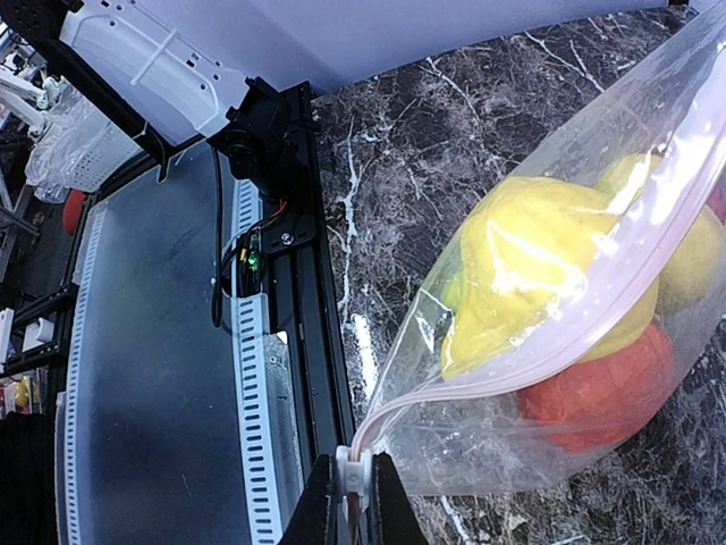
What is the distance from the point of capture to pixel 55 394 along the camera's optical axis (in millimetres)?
513

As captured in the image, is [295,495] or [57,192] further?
[57,192]

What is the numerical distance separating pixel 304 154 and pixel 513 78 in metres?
0.298

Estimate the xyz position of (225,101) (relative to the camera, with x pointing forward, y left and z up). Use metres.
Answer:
(0.331, 0.121, 0.162)

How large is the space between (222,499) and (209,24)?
614 mm

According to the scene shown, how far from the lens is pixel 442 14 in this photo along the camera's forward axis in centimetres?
48.5

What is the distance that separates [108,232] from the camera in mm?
623

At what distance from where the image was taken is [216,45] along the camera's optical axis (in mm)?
496

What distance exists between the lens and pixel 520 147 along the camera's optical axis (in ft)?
1.298

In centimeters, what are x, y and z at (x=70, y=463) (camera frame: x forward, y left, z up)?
(44.3, 43.8, -29.6)

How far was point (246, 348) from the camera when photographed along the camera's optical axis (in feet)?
1.352

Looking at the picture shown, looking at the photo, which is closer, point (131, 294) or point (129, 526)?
point (129, 526)

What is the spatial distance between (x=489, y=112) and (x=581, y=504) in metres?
0.429

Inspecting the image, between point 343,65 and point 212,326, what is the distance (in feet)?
1.433

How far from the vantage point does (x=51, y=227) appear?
7.804ft

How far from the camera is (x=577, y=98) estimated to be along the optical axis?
1.286 feet

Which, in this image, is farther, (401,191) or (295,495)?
(401,191)
